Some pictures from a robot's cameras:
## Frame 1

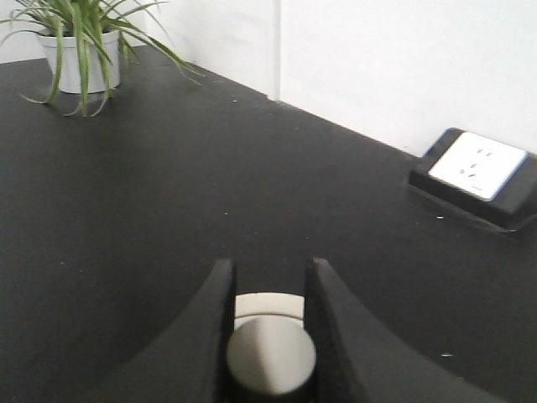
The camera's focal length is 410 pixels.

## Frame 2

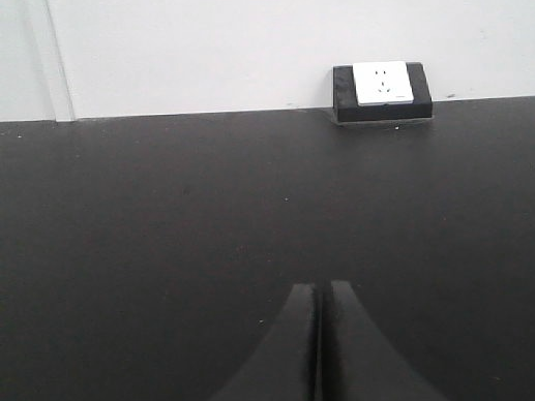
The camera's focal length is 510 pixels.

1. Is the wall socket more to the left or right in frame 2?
right
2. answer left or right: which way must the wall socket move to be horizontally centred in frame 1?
left
